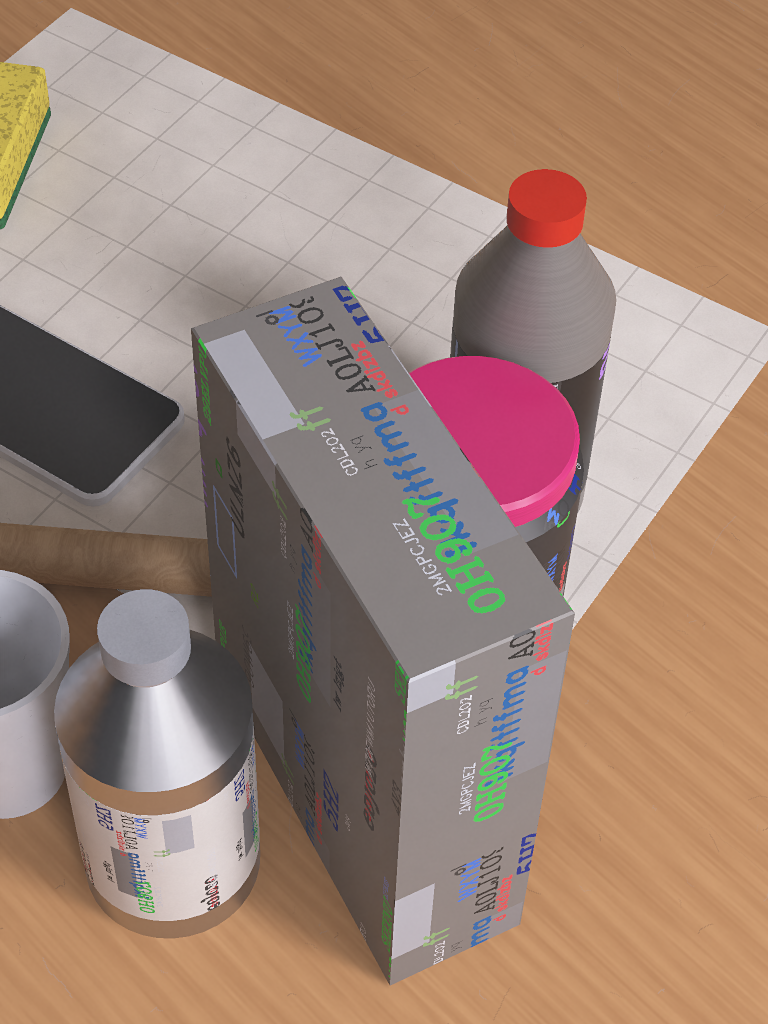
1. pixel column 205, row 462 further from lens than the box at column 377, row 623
yes
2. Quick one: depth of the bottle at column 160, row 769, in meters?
It's roughly 0.651 meters from the lens.
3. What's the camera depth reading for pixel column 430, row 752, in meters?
I'd estimate 0.605 meters.
